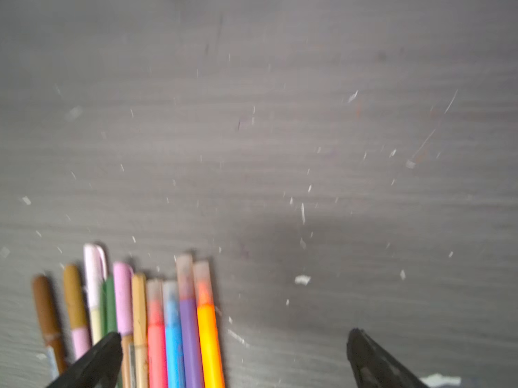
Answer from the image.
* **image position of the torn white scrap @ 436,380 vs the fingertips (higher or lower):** lower
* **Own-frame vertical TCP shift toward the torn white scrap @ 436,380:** down
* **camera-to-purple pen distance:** 21 centimeters
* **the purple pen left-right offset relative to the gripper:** left: 5 centimeters
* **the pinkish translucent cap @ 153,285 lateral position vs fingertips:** left: 8 centimeters
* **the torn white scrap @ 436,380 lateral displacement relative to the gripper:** right: 15 centimeters
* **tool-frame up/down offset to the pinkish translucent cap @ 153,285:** down: 6 centimeters
